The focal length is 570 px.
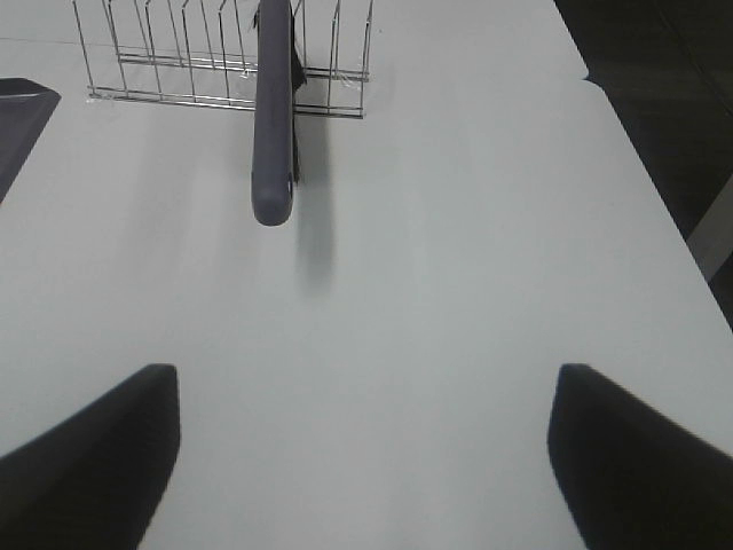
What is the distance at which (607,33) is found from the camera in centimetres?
252.1

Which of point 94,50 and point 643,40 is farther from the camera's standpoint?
point 643,40

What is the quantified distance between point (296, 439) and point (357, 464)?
44mm

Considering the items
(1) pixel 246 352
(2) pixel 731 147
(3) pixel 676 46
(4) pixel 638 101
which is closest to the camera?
(1) pixel 246 352

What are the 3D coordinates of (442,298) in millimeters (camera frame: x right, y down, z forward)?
(62, 35, 468)

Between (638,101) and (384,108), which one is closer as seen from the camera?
(384,108)

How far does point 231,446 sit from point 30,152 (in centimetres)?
36.9

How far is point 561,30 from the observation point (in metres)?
0.815

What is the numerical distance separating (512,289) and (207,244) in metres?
0.261

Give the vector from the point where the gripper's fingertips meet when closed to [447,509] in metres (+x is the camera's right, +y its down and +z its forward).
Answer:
(0.049, 0.126, 0.236)

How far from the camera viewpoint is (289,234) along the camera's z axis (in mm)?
506

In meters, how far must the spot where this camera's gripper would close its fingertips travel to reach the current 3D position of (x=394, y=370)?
0.304

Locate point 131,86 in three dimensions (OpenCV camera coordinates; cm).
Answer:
(-26.3, -18.8, 64.5)

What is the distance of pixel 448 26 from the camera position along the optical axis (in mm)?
799

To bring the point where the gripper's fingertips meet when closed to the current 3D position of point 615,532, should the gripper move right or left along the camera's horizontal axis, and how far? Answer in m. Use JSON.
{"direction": "right", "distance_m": 0.041}

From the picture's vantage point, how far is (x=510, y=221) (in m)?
0.537

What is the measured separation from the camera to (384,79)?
0.695 metres

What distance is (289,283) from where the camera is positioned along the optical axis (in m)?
0.467

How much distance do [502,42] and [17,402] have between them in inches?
27.07

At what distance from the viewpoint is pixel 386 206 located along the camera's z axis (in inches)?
21.24

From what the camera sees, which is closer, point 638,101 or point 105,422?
point 105,422

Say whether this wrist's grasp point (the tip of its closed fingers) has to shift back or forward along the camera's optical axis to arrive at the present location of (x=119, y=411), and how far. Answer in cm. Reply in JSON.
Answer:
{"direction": "back", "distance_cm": 2.7}

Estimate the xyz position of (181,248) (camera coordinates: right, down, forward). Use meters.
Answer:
(-0.156, -0.006, 0.485)

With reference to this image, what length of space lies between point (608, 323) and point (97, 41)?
0.652 m

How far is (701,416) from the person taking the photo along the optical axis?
413 millimetres

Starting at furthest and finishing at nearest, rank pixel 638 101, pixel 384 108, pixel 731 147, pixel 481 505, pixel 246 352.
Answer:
pixel 638 101
pixel 731 147
pixel 384 108
pixel 246 352
pixel 481 505

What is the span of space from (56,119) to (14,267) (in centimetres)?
20.4
